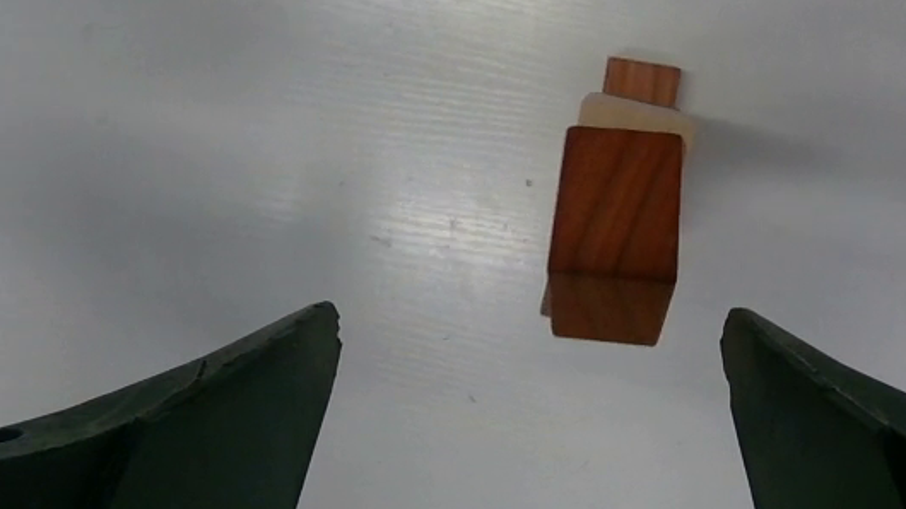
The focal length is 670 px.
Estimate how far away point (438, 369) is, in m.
0.329
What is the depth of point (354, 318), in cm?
32.7
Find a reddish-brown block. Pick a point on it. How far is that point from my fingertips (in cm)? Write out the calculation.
Where the fingertips would meet: pixel (528, 322), depth ≈ 14.9 cm
Reddish-brown block: pixel (631, 79), depth ≈ 26.8 cm
Forward = object depth - fingertip depth = 26.8 - 14.9 = 11.9 cm
Right of the fingertips ≈ 3.7 cm
Down from the fingertips ≈ -8.2 cm
Distance = √(forward² + right² + down²) = √(11.9² + 3.7² + (-8.2)²) = 14.9 cm
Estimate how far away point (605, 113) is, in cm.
17.1
